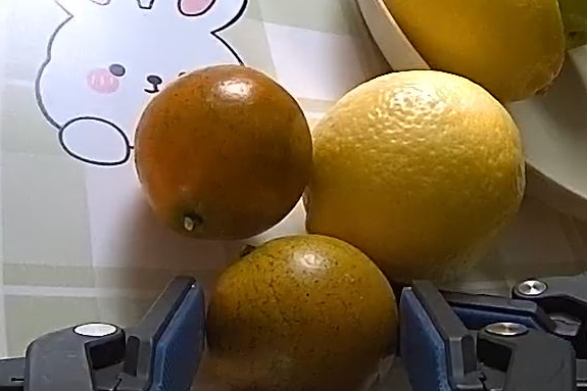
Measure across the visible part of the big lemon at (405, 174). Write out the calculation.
Actual size ~ 5.4 cm
Endpoints: (311, 166), (525, 185)
Size in the image = sqrt((525 - 311)**2 + (185 - 166)**2) = 215 px
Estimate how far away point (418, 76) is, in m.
0.191
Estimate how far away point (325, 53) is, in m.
0.256
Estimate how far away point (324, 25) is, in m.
0.266
